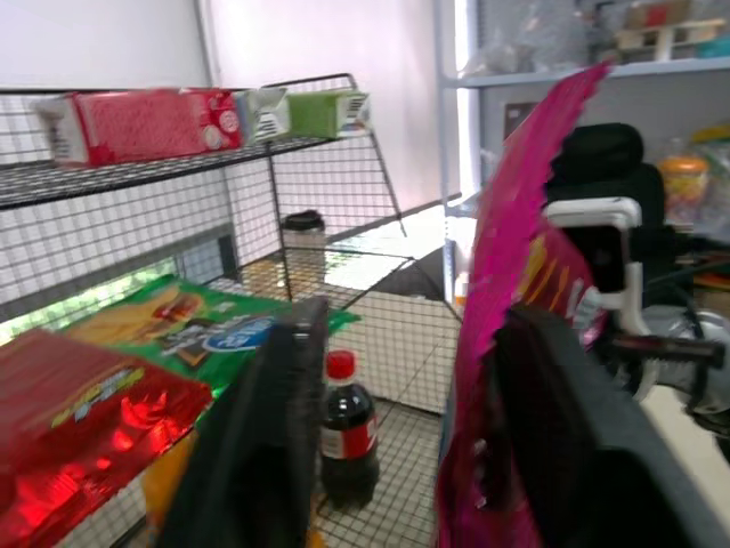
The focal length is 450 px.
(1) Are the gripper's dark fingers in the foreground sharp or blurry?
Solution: Blurry
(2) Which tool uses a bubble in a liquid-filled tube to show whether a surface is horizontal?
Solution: A spirit level
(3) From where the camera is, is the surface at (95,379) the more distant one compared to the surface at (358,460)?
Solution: No.
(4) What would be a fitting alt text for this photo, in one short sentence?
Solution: A robot gripper holds a shiny pink packet beside a wire rack of snacks and drinks.
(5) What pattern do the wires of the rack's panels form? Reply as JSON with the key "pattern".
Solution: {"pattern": "grid"}
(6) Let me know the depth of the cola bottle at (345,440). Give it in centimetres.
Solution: The depth is 40.5cm.
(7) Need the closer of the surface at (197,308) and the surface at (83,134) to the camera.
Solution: Looks like the surface at (83,134).
